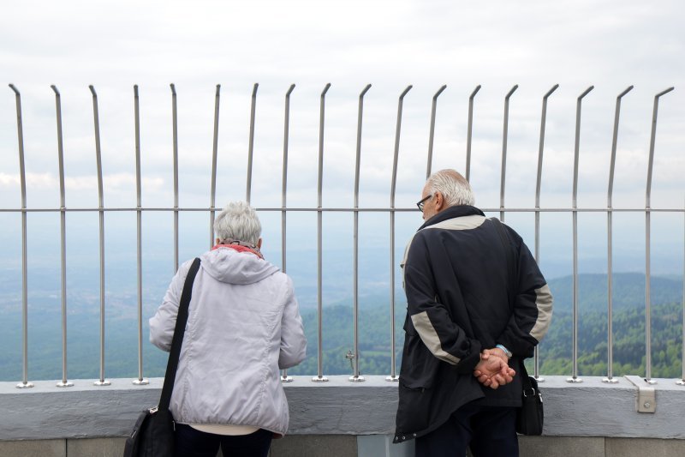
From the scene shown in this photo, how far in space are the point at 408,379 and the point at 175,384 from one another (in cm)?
116

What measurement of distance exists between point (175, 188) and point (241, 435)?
178 cm

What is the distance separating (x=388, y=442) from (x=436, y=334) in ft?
4.66

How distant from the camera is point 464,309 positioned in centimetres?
376

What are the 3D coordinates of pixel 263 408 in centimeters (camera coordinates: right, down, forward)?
(-38, 85, 364)

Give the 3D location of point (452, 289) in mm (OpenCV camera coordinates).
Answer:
(534, 295, 3730)

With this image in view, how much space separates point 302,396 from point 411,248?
148cm

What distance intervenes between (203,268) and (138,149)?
4.59 ft

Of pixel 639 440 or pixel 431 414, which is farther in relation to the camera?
pixel 639 440

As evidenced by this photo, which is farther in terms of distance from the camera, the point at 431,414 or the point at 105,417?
the point at 105,417

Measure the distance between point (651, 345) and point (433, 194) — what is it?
209 cm

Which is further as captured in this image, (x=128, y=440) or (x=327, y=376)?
(x=327, y=376)

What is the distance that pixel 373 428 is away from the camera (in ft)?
15.8

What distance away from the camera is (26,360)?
491 centimetres

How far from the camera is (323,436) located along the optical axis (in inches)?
191

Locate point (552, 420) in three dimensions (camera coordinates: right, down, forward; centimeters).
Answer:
(134, 122, 489)

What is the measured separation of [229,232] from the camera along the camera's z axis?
3.85 meters

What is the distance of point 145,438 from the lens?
3850 millimetres

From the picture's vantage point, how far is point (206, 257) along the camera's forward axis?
148 inches

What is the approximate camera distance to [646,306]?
5035 mm

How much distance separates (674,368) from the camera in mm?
5094
